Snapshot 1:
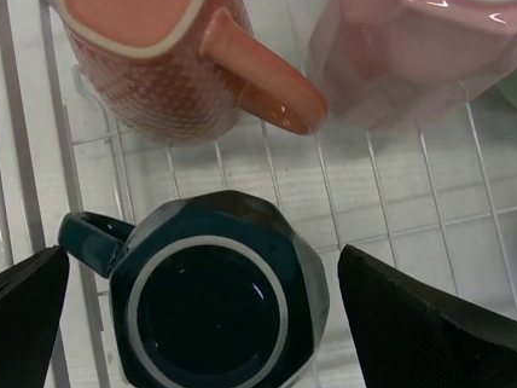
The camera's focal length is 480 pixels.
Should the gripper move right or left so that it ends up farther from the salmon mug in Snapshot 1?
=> Right
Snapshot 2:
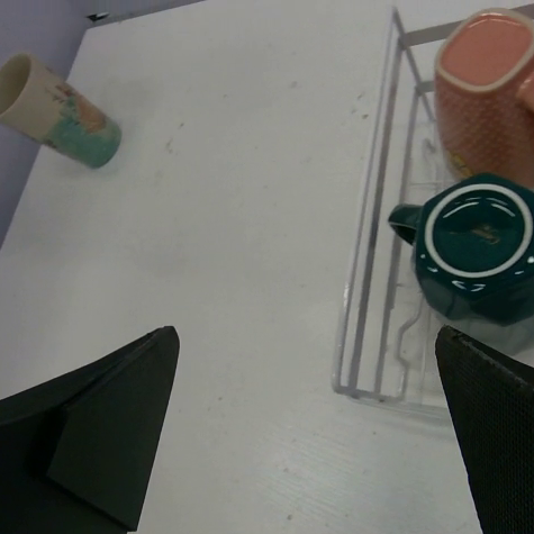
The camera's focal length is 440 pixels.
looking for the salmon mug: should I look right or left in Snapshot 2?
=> Right
